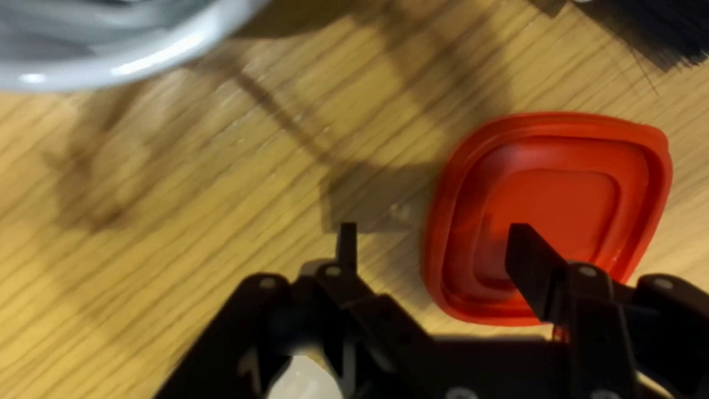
Operator: Compared with the point at <525, 192>, is the point at <116, 171> farther from the camera? True or false?
Robot: false
Operator: From where the camera is, is the point at <84, 321> the more distant one compared to the point at <43, 120>? True or false?
Robot: true
Operator: For this image, determine the depth of the red plastic lid seen at <559, 205>. [centimetres] Answer in a sentence.
Robot: In camera coordinates, the red plastic lid seen at <559, 205> has a depth of 19.8 cm.
